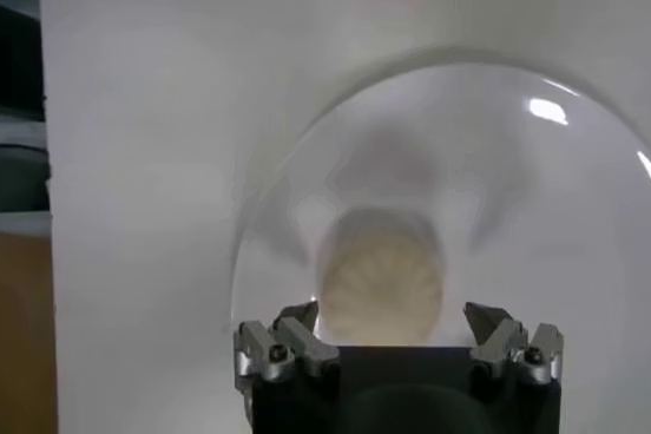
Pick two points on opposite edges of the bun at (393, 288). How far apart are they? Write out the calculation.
Actual span ≈ 8.2 cm
Opposite edges: (322, 288), (441, 288)
Apparent span = 441 − 322 = 119 px
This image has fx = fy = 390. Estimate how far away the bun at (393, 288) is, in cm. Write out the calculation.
Distance from the camera = focal length × actual span ÷ apparent span = 390 × 8.2 ÷ 119 = 26.9 cm
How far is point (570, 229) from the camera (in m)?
0.28
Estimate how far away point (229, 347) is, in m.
0.27
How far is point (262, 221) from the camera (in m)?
0.25
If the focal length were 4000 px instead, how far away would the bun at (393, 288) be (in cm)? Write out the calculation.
Distance from the camera = focal length × actual span ÷ apparent span = 4000 × 8.2 ÷ 119 = 275.6 cm
